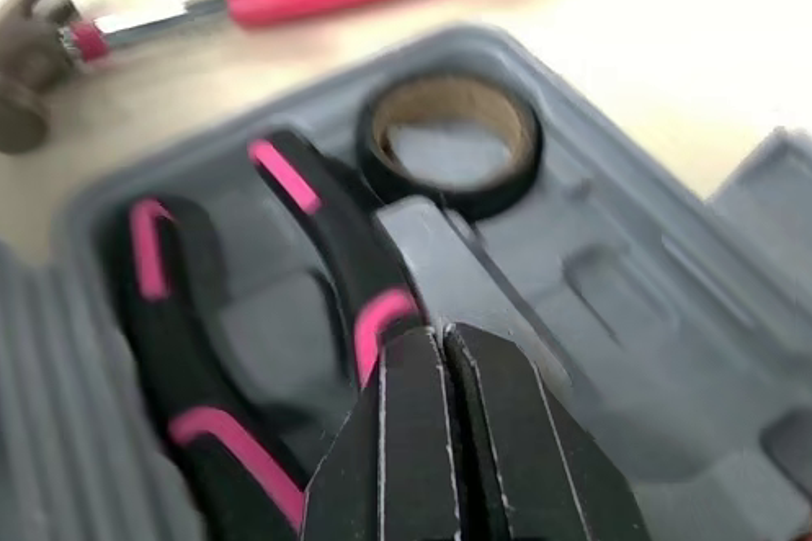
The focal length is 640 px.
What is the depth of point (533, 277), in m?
0.127
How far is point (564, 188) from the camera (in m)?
0.137
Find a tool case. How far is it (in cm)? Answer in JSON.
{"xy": [716, 332], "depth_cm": 11.3}
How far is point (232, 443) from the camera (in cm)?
11.2
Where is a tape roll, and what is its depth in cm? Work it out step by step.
Position in the image: (433, 97)
Endpoints: (358, 122), (537, 161)
Apparent size = sqrt((537 - 358)^2 + (161 - 122)^2) = 183 px
Physical size: about 4.2 cm
Depth = focal length * physical size / apparent size = 640 * 4.2 / 183 = 14.7 cm
